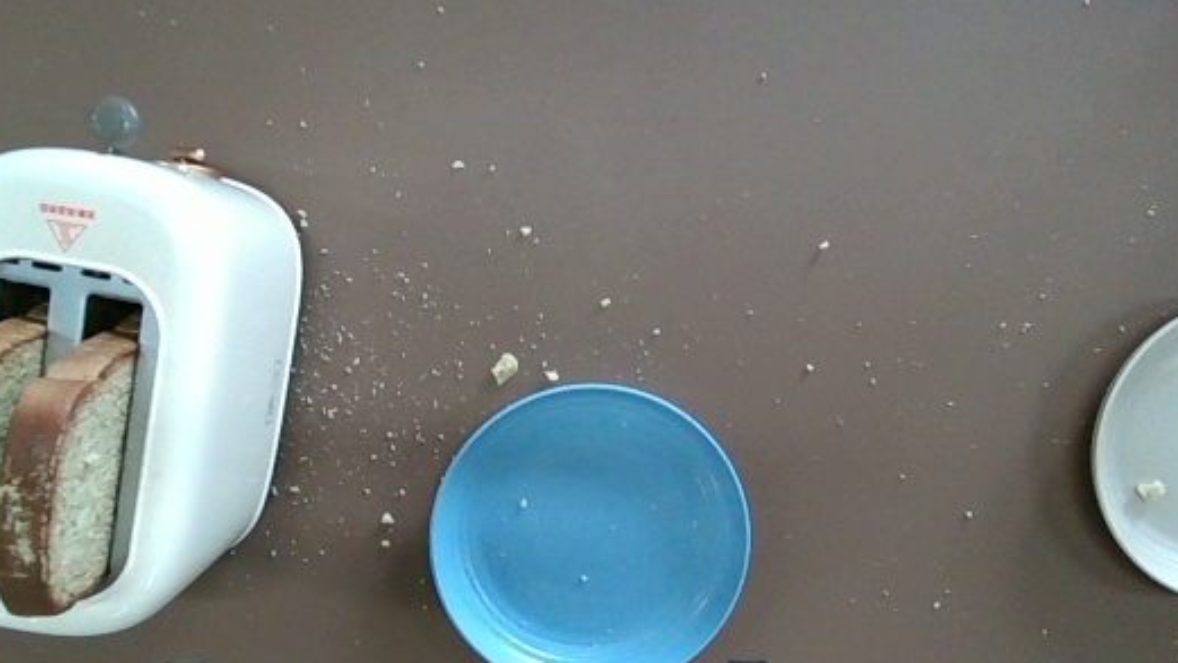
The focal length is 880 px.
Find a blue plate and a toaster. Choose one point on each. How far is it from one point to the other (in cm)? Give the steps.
Blue plate: at (591, 514), depth: about 55.5 cm
Toaster: at (98, 236), depth: about 37.9 cm
Difference in the image plane: about 27.4 cm
Depth difference = 55.5 - 37.9 = 17.6 cm
Total distance = sqrt(difference in the image plane^2 + depth difference^2) = sqrt(27.4^2 + 17.6^2) = 32.6 cm
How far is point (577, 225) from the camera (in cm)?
54.3
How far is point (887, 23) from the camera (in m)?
0.536
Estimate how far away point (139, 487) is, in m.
0.389
